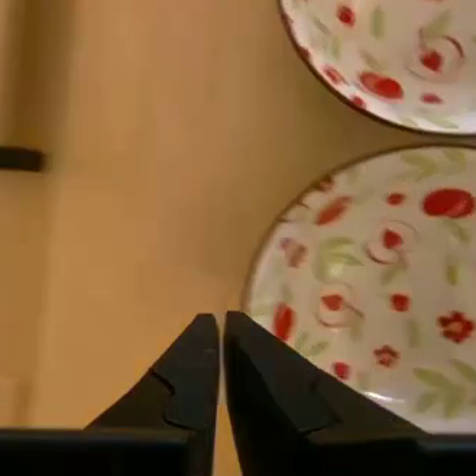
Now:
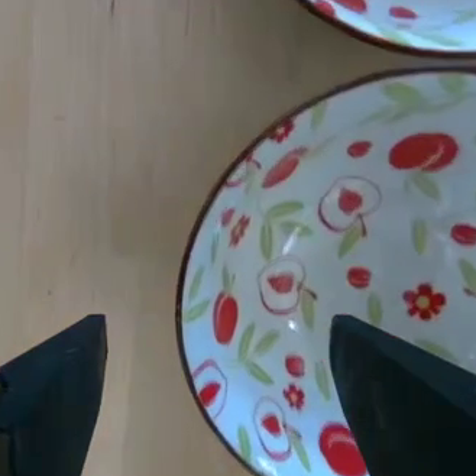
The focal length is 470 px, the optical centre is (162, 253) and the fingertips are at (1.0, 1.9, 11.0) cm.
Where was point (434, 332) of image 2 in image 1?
[465, 352]
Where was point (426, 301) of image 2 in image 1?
[458, 326]
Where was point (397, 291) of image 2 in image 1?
[433, 316]
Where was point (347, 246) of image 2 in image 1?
[390, 276]
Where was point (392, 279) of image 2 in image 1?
[429, 306]
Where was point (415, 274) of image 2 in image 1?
[449, 302]
